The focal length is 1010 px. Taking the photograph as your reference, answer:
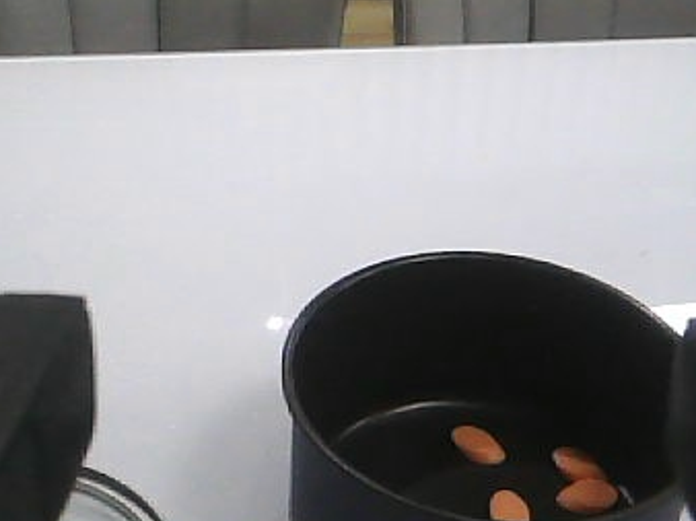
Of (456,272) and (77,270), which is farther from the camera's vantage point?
(77,270)

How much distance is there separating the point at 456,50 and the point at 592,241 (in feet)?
1.15

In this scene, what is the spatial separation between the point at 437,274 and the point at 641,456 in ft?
0.39

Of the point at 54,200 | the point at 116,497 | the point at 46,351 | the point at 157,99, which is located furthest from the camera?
the point at 157,99

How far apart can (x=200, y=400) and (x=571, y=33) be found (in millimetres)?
1064

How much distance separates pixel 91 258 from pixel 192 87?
268mm

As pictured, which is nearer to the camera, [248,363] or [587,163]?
[248,363]

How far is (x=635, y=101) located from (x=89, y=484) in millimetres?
589

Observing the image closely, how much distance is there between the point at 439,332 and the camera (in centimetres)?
48.7

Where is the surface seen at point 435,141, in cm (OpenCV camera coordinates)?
(6.8, -9.2, 77.8)

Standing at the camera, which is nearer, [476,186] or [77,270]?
[77,270]

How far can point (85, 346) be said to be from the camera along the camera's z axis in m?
0.10

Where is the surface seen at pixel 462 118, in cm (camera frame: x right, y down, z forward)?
(9.4, -11.6, 81.7)

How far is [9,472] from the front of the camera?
8.7cm

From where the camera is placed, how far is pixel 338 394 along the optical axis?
0.47m

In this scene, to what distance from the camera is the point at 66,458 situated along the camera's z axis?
102mm

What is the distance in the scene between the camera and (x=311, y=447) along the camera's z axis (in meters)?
0.37

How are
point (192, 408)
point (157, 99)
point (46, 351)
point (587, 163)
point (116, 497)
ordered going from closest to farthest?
point (46, 351) → point (116, 497) → point (192, 408) → point (587, 163) → point (157, 99)

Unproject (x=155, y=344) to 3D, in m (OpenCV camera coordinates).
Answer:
(-0.102, 0.044, 0.551)

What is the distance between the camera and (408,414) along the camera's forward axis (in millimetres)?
500

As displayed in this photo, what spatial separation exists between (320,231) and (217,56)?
1.040ft

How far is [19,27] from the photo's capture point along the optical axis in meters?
1.22

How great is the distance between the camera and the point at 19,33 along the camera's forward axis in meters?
1.22
